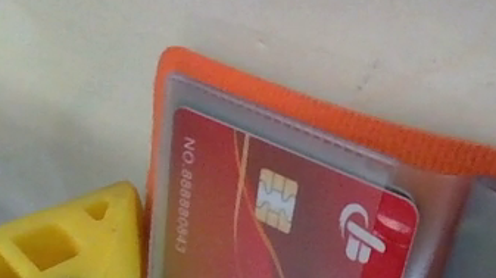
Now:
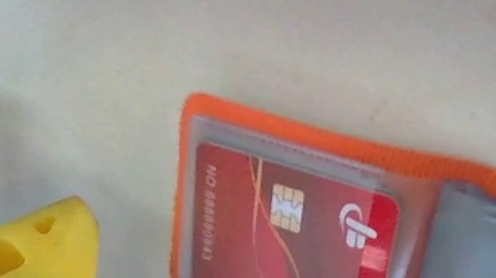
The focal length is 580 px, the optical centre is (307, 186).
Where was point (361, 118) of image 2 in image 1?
[346, 88]
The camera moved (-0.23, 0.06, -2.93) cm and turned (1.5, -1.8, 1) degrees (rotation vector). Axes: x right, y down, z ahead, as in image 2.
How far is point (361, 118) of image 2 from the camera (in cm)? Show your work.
Match in image 1: (346, 88)
Lens distortion: small
With the camera's turn undone = (346, 88) rotated by (-1.5, 1.8, -1) degrees = (363, 103)
Shift in y = 103 - 118 = -15 px
Pixels from centre = 103 - 186 = -83 px
Depth = (focal length × move down - pixels from centre × move ahead) / shift = (580 × 0.06 - (-83) × (-2.93)) / (-15) = (34.8 - 243.19) / (-15) = -208.39 / (-15) = 13.9 cm
